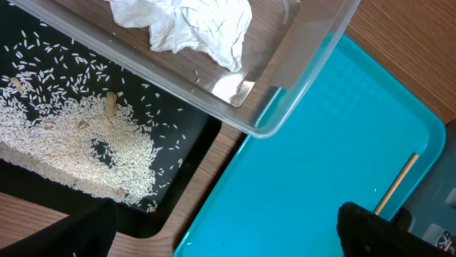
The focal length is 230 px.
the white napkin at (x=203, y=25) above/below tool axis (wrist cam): 63 mm up
